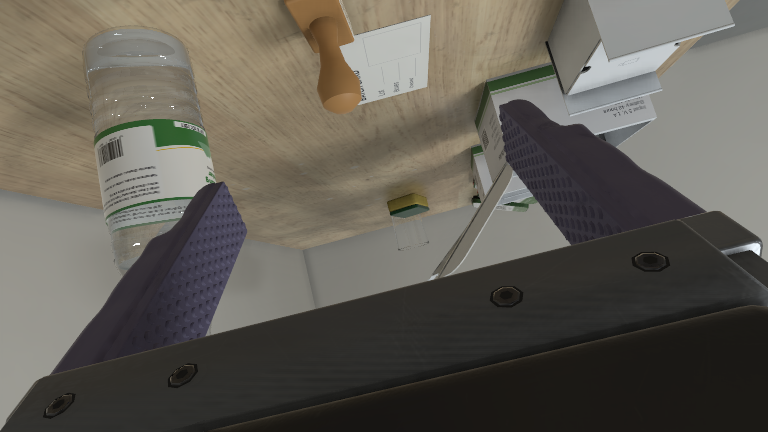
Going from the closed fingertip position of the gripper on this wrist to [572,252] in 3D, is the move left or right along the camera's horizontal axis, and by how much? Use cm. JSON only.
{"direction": "right", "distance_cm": 3.6}

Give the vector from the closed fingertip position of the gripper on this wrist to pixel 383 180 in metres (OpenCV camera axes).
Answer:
(0.006, -0.044, 0.634)

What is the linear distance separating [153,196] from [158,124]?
43mm

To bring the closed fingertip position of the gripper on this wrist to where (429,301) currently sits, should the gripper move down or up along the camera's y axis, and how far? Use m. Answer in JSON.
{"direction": "down", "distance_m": 0.031}

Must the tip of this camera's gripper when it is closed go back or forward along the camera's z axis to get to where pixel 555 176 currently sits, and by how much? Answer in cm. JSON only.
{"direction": "back", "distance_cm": 5.6}

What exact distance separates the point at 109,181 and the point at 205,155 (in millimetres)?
54

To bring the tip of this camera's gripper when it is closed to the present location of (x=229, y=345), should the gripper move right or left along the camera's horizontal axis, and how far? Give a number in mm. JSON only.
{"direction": "left", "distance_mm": 18}

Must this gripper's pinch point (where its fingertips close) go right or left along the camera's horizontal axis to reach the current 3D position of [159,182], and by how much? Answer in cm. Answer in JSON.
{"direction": "left", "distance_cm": 11.9}

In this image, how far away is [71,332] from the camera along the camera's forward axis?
0.521 metres

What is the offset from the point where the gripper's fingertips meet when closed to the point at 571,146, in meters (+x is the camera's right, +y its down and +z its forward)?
(0.057, -0.001, -0.057)

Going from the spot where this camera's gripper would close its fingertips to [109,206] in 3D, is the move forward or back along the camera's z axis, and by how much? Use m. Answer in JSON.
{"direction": "forward", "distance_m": 0.081}

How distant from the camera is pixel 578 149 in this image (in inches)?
4.92

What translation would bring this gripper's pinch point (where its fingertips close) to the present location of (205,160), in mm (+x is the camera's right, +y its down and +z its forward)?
(-103, -17, 106)

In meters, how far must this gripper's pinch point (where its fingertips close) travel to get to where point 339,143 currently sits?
0.403

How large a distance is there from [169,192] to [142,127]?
41 mm

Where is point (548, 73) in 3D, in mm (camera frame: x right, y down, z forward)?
(172, -149, 492)

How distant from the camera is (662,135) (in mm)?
1367

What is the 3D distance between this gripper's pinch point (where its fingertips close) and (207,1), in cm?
17.5

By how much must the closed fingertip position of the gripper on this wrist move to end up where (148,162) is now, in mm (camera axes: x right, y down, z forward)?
(-125, -12, 80)

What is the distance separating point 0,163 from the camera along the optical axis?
413mm
